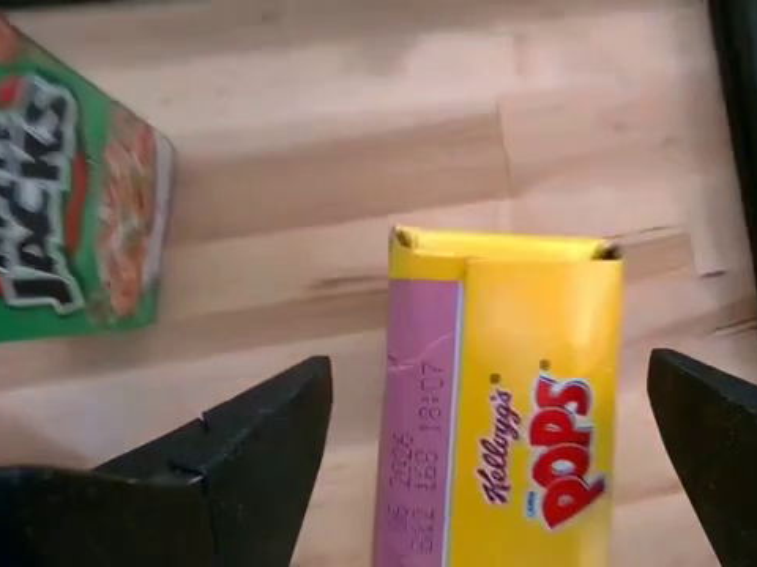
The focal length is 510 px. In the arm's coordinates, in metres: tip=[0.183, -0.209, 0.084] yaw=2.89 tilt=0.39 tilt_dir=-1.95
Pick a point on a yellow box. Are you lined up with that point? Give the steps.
Yellow box: pixel (505, 392)
Going straight down, the gripper lands at: (498, 371)
Error right in the picture ≈ -0.002 m
Error up in the picture ≈ 0.000 m
Picture right, in the arm's axes = (cos(yaw), sin(yaw)) = (cos(2.89), sin(2.89)) = (-0.969, 0.249)
Picture up, in the arm's axes = (-sin(yaw), cos(yaw)) = (-0.249, -0.969)
Move = error right * picture right + error up * picture up = -0.002 * (-0.969, 0.249) + 0.000 * (-0.249, -0.969) = (0.002, 0.000) m
Goal = tip + move = (0.183, -0.209) + (0.002, 0.000) = (0.185, -0.209) m
Length of the move = sqrt(0.002^2 + 0.000^2) = 0.002 m
Lined up (within 0.02 m)? 0.002 < 0.02, so yes
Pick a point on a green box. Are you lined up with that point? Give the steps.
Green box: pixel (37, 199)
Going straight down, the gripper lands at: (498, 371)
Error right in the picture ≈ -0.114 m
Error up in the picture ≈ 0.040 m
Picture right, in the arm's axes = (cos(yaw), sin(yaw)) = (cos(2.89), sin(2.89)) = (-0.969, 0.249)
Picture up, in the arm's axes = (-sin(yaw), cos(yaw)) = (-0.249, -0.969)
Move = error right * picture right + error up * picture up = -0.114 * (-0.969, 0.249) + 0.040 * (-0.249, -0.969) = (0.101, -0.067) m
Goal = tip + move = (0.183, -0.209) + (0.101, -0.067) = (0.284, -0.276) m
Length of the move = sqrt(0.101^2 + (-0.067)^2) = 0.121 m
Lined up (within 0.02 m)? 0.121 >= 0.02, so no
